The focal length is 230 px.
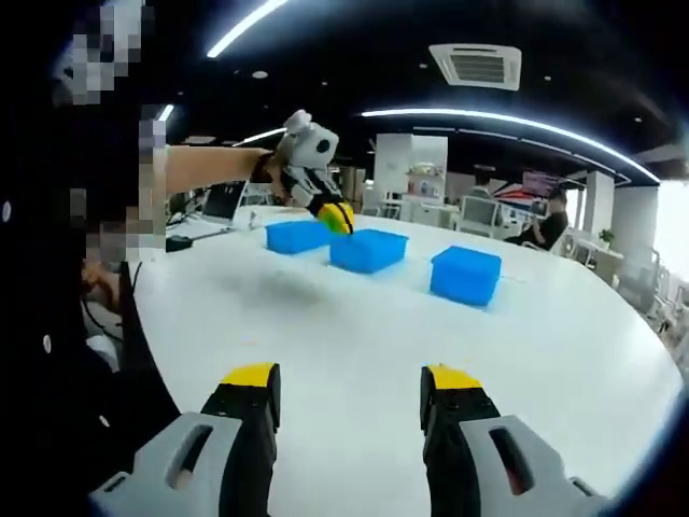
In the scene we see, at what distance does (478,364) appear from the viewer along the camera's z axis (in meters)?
0.20

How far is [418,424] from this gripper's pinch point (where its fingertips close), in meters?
0.08

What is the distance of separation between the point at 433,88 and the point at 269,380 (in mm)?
3565

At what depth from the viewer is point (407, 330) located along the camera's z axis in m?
0.26

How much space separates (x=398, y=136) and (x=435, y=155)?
942 millimetres

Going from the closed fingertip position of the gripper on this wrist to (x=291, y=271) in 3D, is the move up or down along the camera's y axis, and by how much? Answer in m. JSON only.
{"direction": "up", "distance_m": 0.033}

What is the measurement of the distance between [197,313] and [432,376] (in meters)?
0.29

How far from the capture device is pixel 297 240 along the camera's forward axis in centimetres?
53.0

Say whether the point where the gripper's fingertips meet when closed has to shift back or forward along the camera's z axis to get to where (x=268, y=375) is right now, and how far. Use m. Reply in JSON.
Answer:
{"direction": "back", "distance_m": 0.039}

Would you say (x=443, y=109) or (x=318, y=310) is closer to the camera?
(x=318, y=310)

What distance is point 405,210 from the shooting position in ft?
11.60

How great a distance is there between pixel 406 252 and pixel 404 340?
0.38m

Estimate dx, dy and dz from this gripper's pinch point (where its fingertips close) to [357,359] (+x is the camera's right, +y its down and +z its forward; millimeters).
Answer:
(-3, 44, 84)

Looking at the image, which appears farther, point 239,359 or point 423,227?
point 423,227

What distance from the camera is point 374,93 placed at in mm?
2801

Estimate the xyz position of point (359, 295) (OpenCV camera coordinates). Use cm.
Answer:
(1.4, 5.5, 34.6)

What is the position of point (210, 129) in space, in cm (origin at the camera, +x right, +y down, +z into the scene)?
(-315.0, -293.8, 377.5)

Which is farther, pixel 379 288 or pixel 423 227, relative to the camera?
pixel 423 227

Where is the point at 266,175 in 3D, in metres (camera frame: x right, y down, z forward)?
(-0.135, -0.138, 0.332)

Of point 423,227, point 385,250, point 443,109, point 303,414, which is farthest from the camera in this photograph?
point 443,109

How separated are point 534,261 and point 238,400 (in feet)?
2.95

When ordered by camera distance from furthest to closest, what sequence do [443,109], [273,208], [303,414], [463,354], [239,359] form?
[443,109]
[273,208]
[463,354]
[239,359]
[303,414]

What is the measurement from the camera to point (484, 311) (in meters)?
0.30

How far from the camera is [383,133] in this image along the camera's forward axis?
4.20 meters

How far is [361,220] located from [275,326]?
916 mm

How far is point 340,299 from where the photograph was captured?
0.33 meters

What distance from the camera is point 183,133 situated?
351.8 centimetres
